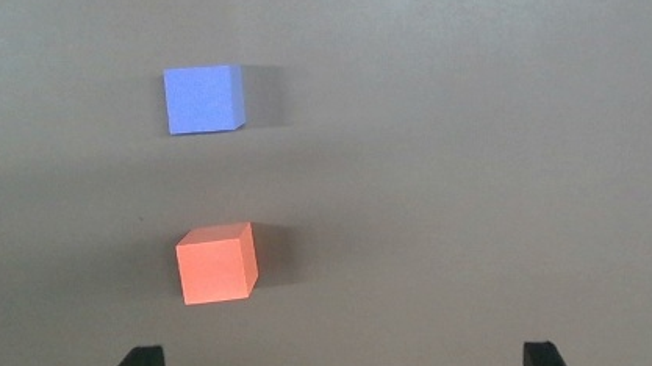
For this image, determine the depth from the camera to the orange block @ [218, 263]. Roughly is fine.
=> 58 cm
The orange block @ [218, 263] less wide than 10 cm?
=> Yes
